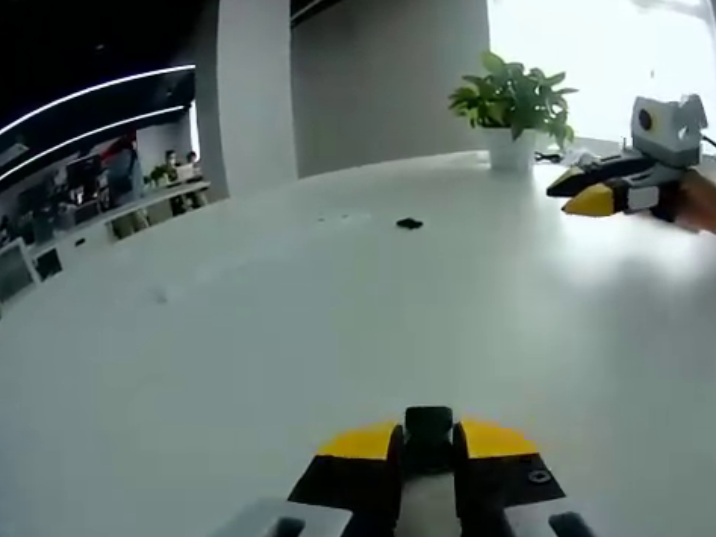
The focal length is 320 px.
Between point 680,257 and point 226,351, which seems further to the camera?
point 680,257

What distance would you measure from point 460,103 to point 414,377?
94.9cm

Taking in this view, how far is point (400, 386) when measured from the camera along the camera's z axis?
0.16 metres

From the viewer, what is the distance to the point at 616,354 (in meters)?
0.14

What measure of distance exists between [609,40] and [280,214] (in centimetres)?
233.6

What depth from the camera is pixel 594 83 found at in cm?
144.1

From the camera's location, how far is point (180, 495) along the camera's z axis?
0.10 metres

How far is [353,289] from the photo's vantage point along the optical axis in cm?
25.7

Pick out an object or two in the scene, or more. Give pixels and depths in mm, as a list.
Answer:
- potted plant (513, 105): 695 mm
- white table (221, 350): 200 mm

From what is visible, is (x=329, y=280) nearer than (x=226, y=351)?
No

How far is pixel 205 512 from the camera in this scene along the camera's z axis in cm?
9.5

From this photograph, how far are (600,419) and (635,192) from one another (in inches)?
8.86

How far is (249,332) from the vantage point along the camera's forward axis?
8.57 inches

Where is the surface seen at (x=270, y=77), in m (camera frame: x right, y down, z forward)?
(-0.839, -1.646, 2.410)

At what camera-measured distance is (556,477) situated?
8.9 cm

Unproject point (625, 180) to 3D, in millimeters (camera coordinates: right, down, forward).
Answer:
(242, -86, 214)

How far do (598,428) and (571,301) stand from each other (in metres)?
0.12

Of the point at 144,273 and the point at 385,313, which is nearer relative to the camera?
the point at 385,313
